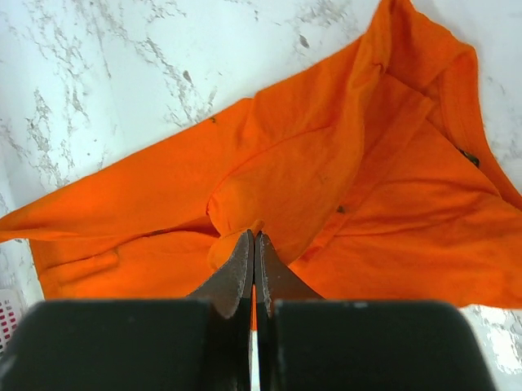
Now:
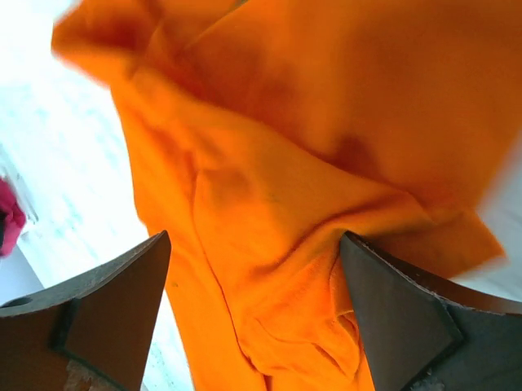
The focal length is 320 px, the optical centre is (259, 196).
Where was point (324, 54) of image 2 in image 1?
out of view
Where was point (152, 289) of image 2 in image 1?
on the gripper
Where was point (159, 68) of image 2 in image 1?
out of view
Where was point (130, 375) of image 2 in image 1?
on the gripper
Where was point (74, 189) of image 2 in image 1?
[49, 81]
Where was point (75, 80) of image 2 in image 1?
out of view
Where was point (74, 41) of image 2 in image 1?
out of view
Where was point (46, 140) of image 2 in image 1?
[38, 44]
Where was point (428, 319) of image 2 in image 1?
on the gripper
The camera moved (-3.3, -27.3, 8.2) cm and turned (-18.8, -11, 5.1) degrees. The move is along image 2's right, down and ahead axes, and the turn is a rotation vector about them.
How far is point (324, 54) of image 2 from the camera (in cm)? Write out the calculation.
Same point in image 1: out of view, so can't triangulate
Estimated depth ≈ 12.2 cm
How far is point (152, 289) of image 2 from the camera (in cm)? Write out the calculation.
Same point in image 1: it moves with the camera, so can't triangulate
Estimated depth ≈ 12.4 cm
